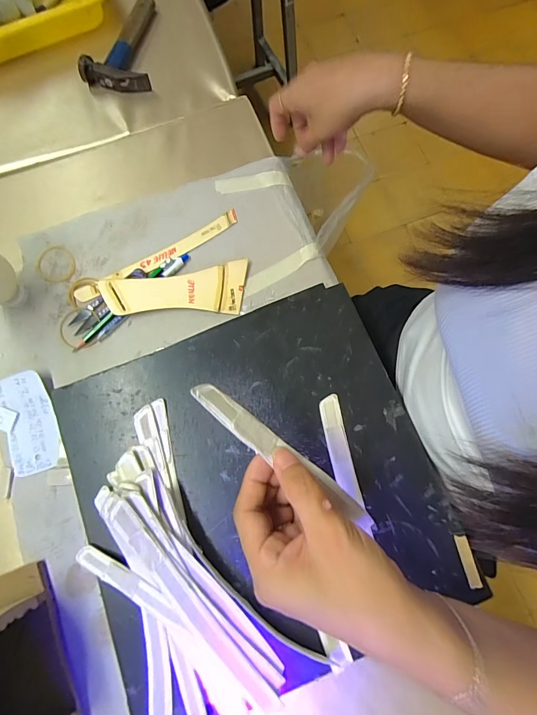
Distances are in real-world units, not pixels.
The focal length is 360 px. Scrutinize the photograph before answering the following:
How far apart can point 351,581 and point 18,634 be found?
316 mm

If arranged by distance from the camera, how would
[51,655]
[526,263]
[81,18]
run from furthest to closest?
[81,18], [51,655], [526,263]

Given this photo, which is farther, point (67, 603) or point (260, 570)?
point (67, 603)

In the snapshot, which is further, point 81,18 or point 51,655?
point 81,18

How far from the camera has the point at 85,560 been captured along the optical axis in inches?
12.00

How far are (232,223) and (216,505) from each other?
311 mm

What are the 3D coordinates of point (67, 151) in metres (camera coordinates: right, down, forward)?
(-0.259, -0.265, 0.467)

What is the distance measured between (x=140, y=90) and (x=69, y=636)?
0.629 m

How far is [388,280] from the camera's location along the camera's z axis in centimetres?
125.3

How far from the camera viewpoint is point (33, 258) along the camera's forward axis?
0.422 m

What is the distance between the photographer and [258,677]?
27.7cm

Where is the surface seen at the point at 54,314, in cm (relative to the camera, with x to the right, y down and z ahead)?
(-24.2, -4.8, 40.9)

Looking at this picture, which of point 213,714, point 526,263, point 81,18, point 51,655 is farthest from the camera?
point 81,18

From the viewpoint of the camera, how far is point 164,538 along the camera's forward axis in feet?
0.967

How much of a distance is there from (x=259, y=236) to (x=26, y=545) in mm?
402

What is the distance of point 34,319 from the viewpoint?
1.339ft

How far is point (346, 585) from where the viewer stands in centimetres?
18.1

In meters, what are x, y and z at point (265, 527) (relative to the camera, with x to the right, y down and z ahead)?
(-0.002, 0.097, 0.207)

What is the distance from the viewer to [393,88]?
1.045ft

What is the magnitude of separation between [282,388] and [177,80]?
45.5cm

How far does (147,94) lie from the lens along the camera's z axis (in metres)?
0.485

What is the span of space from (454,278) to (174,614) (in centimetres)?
31.7

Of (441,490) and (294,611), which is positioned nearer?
(294,611)
